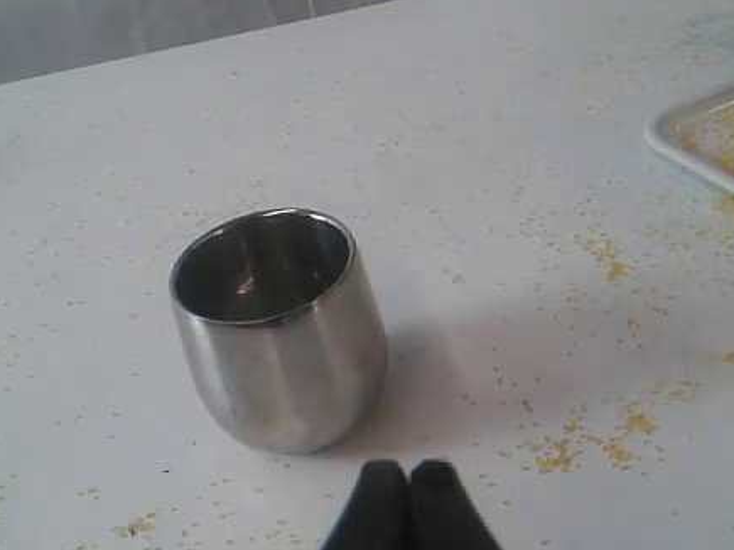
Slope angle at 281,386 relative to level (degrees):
89°
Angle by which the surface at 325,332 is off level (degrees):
86°
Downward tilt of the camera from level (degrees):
37°
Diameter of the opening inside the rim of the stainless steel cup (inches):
2.4 inches
